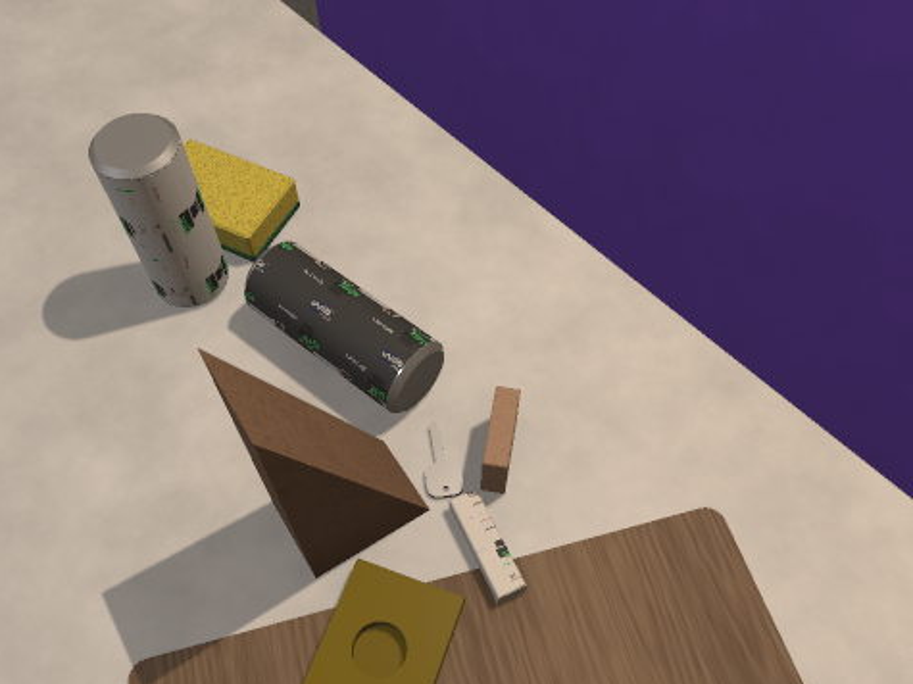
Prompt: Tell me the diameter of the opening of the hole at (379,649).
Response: approximately 3.0 cm

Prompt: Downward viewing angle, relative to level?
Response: approximately 57 deg

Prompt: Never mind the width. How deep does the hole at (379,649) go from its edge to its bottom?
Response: approximately 0.9 cm

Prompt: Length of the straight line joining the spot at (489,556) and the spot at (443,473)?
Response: approximately 6.2 cm

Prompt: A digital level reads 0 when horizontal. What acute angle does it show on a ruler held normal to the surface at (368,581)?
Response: approximately 90 deg

